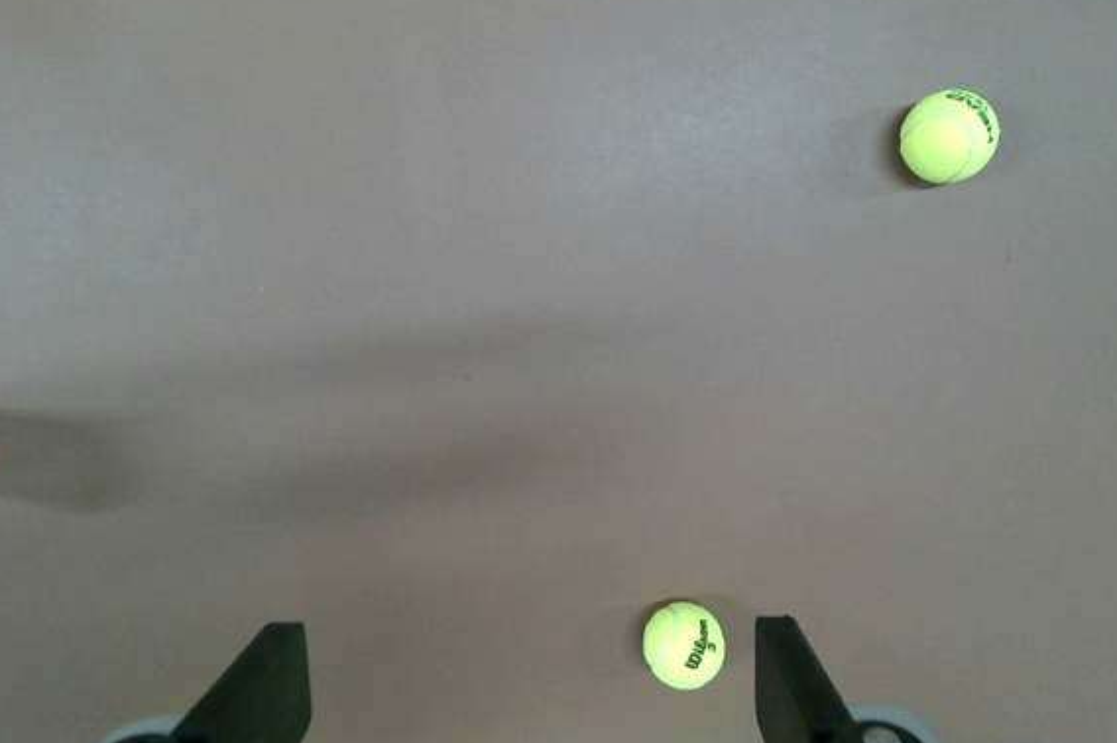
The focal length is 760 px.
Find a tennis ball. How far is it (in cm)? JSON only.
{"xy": [952, 132], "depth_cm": 54.3}
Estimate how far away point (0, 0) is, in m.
0.58
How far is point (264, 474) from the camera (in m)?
0.66
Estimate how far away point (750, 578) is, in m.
0.67
